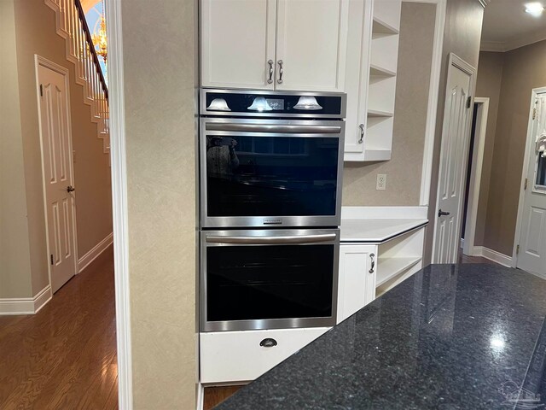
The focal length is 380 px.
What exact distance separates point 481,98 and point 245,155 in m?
4.08

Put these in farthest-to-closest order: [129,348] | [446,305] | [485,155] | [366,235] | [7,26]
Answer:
[485,155] > [7,26] > [366,235] > [129,348] > [446,305]

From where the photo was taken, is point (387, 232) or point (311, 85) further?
point (387, 232)

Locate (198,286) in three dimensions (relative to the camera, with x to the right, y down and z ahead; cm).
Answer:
(-39, 42, 198)

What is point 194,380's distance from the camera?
6.15 ft

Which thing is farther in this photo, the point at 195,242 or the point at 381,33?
the point at 381,33

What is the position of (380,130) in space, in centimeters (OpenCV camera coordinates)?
(76, -53, 271)

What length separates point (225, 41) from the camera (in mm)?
1944

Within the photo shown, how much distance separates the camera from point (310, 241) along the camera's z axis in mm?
2059

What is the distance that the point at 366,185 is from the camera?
2.92 metres

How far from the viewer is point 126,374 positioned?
1.80 metres

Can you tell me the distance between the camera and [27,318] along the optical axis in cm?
307

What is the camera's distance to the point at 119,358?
5.87ft

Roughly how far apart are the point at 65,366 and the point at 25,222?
50.7 inches

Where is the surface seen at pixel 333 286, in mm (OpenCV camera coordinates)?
(338, 458, 2150)

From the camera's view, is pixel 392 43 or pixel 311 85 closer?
pixel 311 85

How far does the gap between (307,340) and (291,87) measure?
4.63ft

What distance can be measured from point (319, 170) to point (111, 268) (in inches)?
127

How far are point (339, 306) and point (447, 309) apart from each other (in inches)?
48.3

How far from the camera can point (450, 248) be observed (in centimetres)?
368

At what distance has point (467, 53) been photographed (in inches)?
134

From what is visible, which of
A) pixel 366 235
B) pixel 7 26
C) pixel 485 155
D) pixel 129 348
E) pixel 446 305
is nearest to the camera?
pixel 446 305

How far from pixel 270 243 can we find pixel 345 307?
649mm
